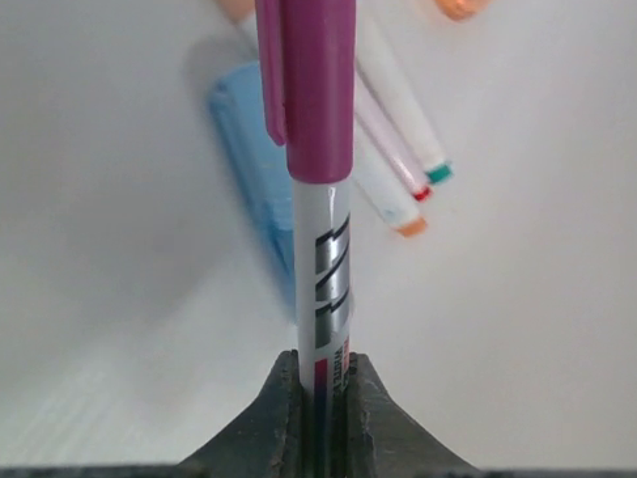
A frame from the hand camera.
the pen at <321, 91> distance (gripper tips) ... 0.083 metres
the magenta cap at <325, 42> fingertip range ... 0.090 metres
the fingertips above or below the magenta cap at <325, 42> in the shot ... below
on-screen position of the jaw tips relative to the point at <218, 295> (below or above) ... below
